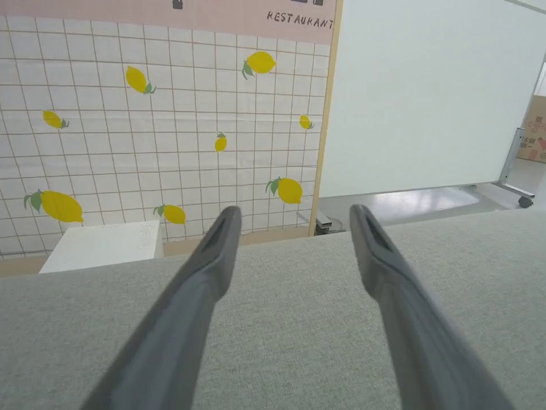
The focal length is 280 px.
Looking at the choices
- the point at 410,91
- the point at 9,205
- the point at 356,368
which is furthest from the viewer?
the point at 410,91

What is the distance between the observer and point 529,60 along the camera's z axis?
3.708 ft

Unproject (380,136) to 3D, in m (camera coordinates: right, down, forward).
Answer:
(0.423, -0.272, 1.069)

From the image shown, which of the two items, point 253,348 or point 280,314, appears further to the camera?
point 280,314

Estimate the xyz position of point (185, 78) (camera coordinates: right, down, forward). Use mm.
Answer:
(-199, -290, 629)

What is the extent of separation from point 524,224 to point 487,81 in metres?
1.043

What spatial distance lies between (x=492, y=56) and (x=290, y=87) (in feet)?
3.215

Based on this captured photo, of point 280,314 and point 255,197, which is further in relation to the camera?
point 255,197

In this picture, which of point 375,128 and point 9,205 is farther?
point 375,128

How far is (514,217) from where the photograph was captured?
431 millimetres

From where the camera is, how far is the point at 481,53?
1037 mm

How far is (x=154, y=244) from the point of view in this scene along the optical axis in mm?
667

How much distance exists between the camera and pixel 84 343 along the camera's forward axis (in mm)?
195

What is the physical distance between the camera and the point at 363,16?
847mm

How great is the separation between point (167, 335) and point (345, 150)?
1057 mm

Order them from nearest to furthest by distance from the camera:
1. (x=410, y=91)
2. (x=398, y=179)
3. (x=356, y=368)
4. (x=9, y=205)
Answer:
(x=356, y=368), (x=9, y=205), (x=410, y=91), (x=398, y=179)

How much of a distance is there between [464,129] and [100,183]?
1400 mm

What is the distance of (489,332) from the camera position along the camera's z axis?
0.210 m

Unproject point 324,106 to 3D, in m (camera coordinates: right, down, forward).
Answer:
(0.142, -0.275, 0.756)

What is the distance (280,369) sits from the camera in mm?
181

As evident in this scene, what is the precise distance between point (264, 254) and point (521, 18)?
149.7cm

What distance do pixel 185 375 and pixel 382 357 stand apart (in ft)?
0.565

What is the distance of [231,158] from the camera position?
74.3cm
